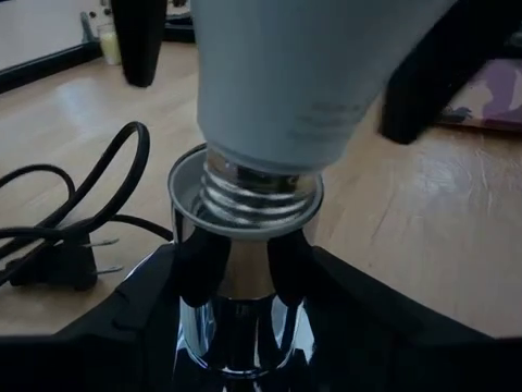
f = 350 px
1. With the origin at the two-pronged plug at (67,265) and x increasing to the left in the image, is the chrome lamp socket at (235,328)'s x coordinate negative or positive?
Negative
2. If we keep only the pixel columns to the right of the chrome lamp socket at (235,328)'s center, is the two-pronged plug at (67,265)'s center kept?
No
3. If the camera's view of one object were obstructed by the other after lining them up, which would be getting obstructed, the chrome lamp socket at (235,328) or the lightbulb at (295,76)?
The chrome lamp socket
